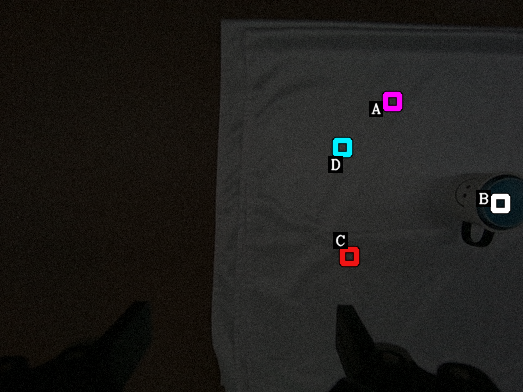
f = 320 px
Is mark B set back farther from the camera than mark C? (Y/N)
N

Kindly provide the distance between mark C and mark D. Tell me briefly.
The real-world distance between mark C and mark D is approximately 20.0 centimeters.

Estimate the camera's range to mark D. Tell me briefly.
Mark D sits 56.4 centimeters from the camera.

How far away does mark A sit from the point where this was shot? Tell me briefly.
In this image, the depth of mark A is roughly 55.4 centimeters.

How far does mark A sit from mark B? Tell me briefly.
The distance from mark B to mark A is 23.5 centimeters.

